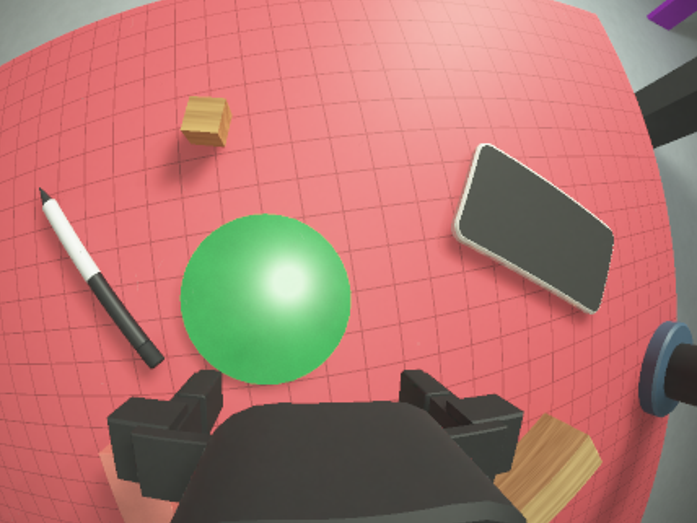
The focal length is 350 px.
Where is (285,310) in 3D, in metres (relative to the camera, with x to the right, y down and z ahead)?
(-0.033, 0.026, 0.184)

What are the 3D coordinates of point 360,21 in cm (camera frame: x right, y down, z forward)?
(1.5, -16.6, 20.5)

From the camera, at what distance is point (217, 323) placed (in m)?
0.18

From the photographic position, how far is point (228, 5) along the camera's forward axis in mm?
191

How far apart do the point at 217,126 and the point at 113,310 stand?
0.12 m

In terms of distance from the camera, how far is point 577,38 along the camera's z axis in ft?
0.79

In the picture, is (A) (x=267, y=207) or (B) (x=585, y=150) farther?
(B) (x=585, y=150)

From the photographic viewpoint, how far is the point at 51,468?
0.505 ft

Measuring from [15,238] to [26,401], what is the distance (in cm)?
11.8

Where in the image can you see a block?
(207, 121)

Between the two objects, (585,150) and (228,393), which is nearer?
(228,393)

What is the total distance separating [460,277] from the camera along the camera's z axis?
20.5 centimetres

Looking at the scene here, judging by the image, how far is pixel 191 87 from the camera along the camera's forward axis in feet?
0.61

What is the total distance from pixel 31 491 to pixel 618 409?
491 millimetres

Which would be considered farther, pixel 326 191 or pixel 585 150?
pixel 585 150

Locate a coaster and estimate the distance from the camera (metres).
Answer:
(266,298), 0.182 metres

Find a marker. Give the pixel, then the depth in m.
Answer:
[100,284], 0.161 m

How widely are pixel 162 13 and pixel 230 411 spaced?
0.908 feet

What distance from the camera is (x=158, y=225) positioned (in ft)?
0.58

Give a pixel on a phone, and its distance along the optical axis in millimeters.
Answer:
(533,228), 206 millimeters

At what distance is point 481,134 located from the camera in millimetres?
213
